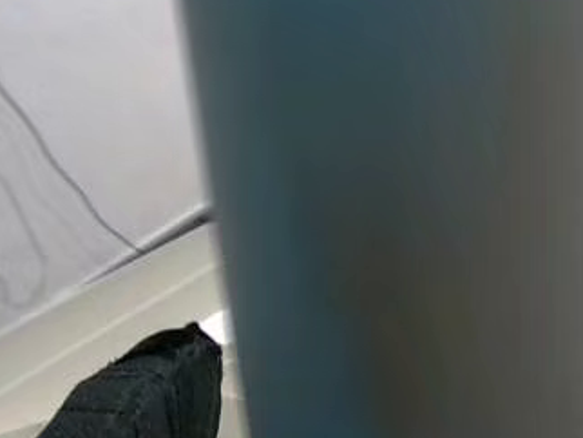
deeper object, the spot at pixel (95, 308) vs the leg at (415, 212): The spot at pixel (95, 308)
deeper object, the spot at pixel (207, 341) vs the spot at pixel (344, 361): The spot at pixel (207, 341)
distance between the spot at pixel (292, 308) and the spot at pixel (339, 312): 0.005 meters
